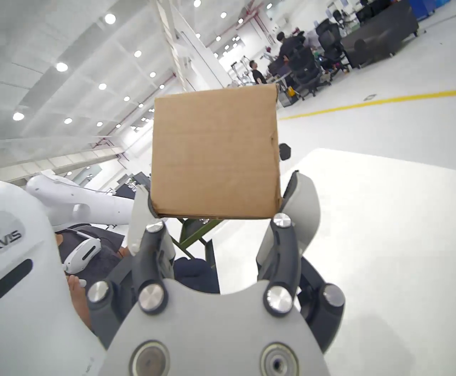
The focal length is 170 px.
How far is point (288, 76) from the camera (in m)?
3.648
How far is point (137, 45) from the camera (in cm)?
464.9
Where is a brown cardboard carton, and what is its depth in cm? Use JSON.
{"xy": [216, 144], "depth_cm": 10.3}
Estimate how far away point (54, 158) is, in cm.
516.1
